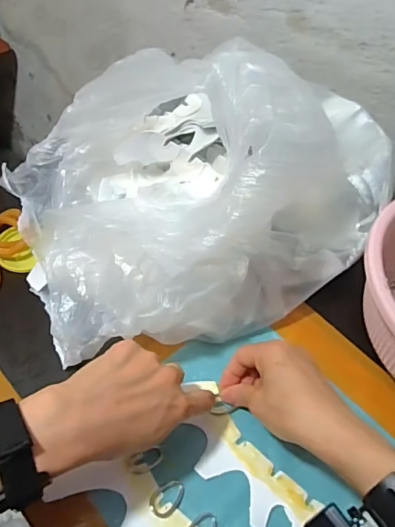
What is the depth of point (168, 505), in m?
0.378
